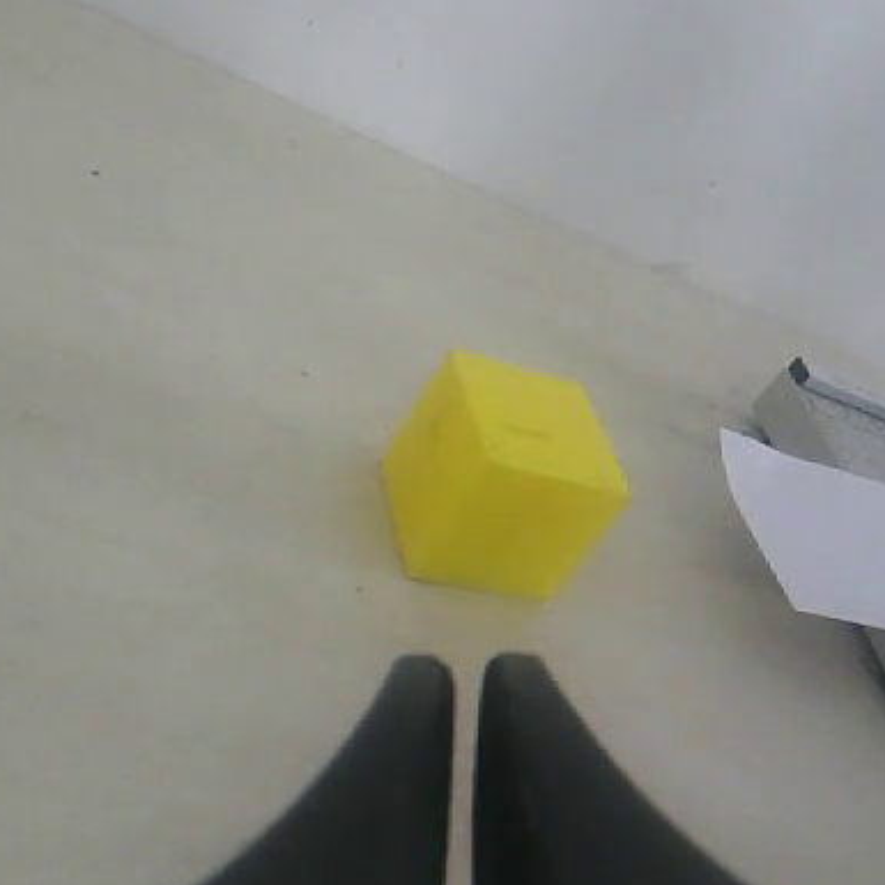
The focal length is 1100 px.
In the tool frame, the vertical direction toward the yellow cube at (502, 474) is down.
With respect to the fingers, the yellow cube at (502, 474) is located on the right.
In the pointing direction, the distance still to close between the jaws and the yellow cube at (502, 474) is 24 centimetres.
